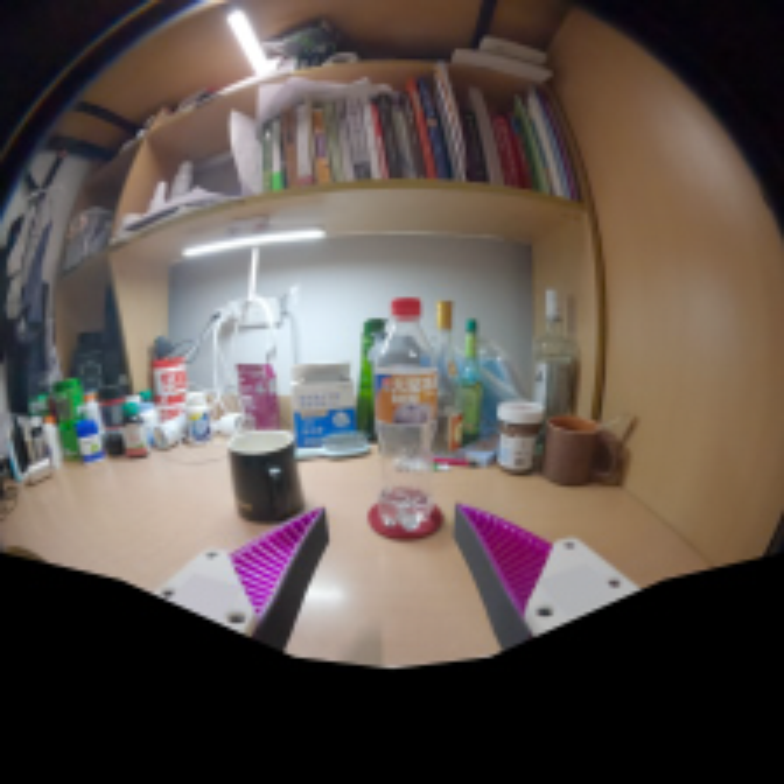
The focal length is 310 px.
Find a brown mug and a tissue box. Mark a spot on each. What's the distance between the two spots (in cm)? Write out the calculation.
Brown mug: at (579, 449), depth ≈ 39.9 cm
Tissue box: at (323, 397), depth ≈ 59.3 cm
Offset in the image plane ≈ 42.8 cm
Depth offset = 59.3 − 39.9 = 19.4 cm
Distance = √(offset in the image plane² + depth offset²) = √(42.8² + 19.4²) = 47.0 cm
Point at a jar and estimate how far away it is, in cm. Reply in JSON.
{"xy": [519, 421], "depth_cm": 45.7}
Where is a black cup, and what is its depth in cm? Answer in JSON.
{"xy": [264, 474], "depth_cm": 32.5}
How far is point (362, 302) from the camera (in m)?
0.797
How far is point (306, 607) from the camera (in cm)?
21.1
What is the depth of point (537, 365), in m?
0.537
